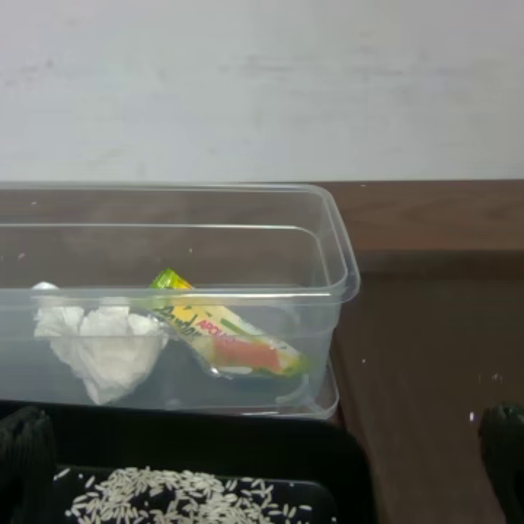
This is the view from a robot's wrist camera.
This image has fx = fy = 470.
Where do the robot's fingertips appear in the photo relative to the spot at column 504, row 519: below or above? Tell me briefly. The robot's fingertips appear above the spot at column 504, row 519 in the photo.
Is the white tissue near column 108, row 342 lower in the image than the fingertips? No.
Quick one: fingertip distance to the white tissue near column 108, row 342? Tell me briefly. 18.4 centimetres from the fingertips.
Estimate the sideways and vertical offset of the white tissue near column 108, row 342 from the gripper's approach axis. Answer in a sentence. You'd move 8.5 centimetres to the left and 8.1 centimetres down.
